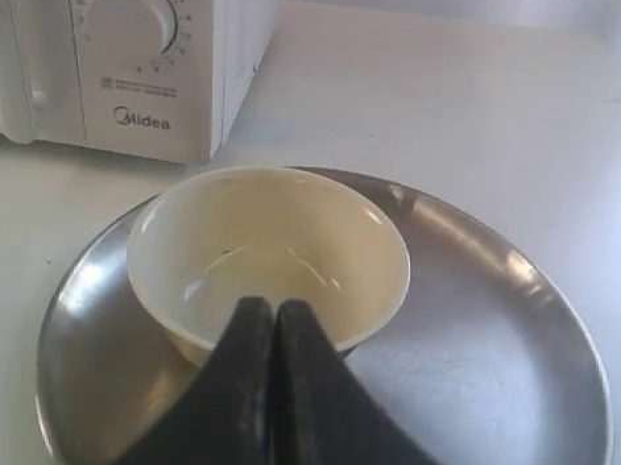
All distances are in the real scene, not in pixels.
What is the Euclidean distance between the spot at <176, 36> and the spot at <344, 298>? A rough figure will do.
=> 7 inches or so.
Please report the distance between the lens and the spot at <344, 298>. A rough figure will do.
=> Around 13 inches.
Could you estimate how far the spot at <434, 273> is from the camera? A rough figure will do.
=> The depth is 15 inches.
does the spot at <470, 9> sit further than 19 inches away from the lens
=> Yep.
I'd like the distance from the camera to the spot at <176, 36>. A rough figure will do.
=> About 14 inches.
Could you estimate how far the spot at <368, 435> is from the camera? A rough figure will do.
=> Maybe 3 inches.
